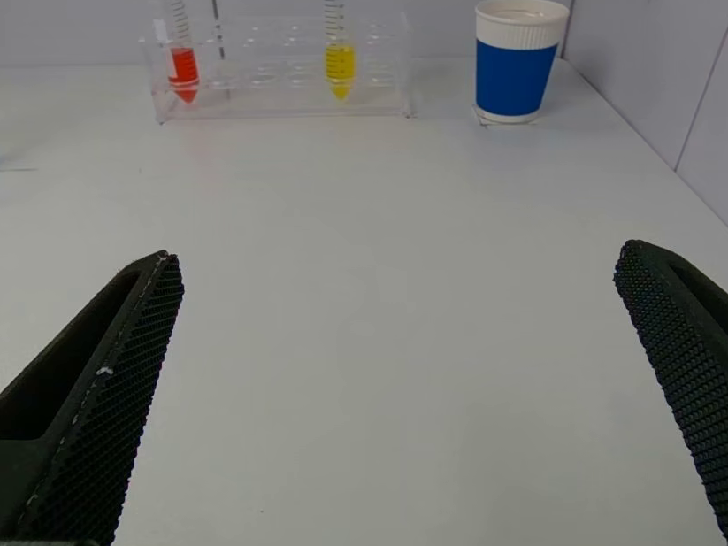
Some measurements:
range to the point at <342, 36> - 52.2 cm
distance from the point at <599, 280> to the point at <479, 413> - 13.2 cm
lens-to-point at <408, 375> distance - 28.4 cm
the point at <431, 106> depth (from camera) - 55.9 cm
real distance the point at <599, 534> to the point at <342, 36> - 44.9 cm
larger camera distance the point at <599, 534> or the point at <509, 392> - the point at <509, 392>
the point at <599, 280> camera distance - 34.4 cm
3D distance between the point at <509, 392> and the point at <431, 106> - 35.7 cm
